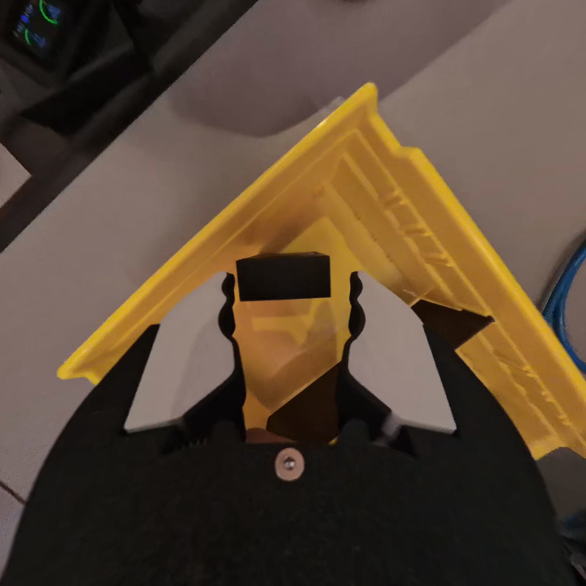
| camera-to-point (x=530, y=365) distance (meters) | 0.16 |
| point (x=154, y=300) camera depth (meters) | 0.14 |
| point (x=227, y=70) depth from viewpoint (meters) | 0.19 |
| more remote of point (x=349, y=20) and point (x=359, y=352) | point (x=349, y=20) |
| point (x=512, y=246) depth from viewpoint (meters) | 0.22 |
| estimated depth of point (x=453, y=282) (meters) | 0.16 |
